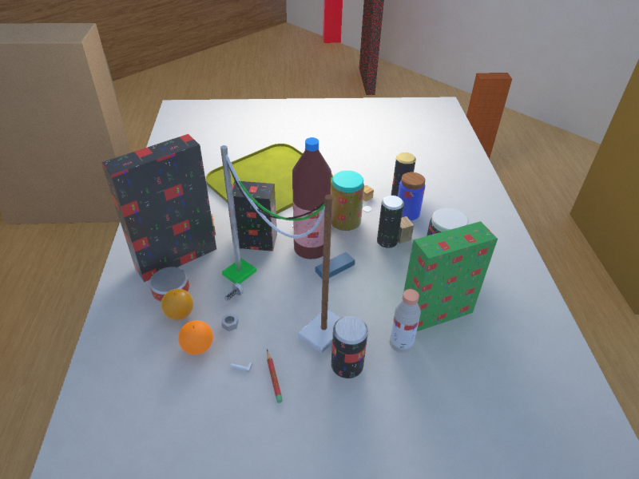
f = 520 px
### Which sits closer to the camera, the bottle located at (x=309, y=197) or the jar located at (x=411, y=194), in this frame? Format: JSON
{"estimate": "bottle"}

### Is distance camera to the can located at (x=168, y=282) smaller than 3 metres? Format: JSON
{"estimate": true}

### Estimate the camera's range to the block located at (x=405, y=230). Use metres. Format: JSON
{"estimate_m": 1.30}

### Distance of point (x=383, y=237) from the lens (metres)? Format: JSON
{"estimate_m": 1.29}

